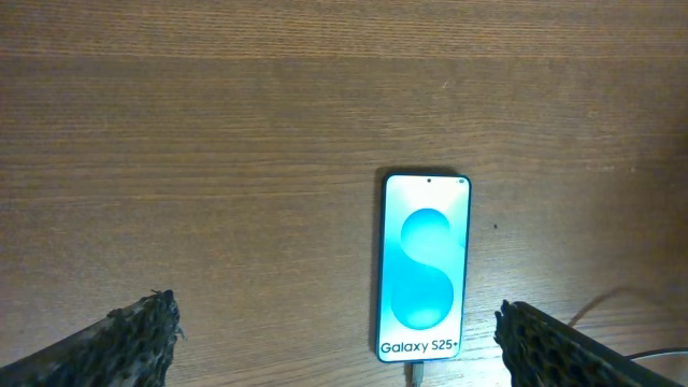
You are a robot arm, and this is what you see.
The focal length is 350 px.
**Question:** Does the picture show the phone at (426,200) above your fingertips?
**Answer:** yes

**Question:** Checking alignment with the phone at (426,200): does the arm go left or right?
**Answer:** right

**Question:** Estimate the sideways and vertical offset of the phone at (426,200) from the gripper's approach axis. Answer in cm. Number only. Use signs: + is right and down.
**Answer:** (6.7, 5.9)

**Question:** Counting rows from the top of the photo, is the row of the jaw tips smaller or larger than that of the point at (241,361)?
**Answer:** smaller

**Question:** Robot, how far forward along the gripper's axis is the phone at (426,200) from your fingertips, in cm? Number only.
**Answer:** 18.5

